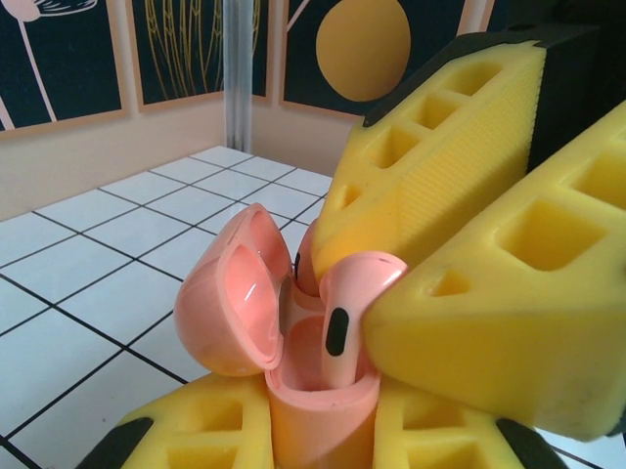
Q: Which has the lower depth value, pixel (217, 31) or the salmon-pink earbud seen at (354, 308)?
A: salmon-pink earbud seen at (354, 308)
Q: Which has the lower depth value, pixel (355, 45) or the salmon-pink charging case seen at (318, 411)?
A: salmon-pink charging case seen at (318, 411)
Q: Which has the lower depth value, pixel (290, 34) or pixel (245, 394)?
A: pixel (245, 394)
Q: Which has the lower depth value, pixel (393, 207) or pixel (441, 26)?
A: pixel (393, 207)
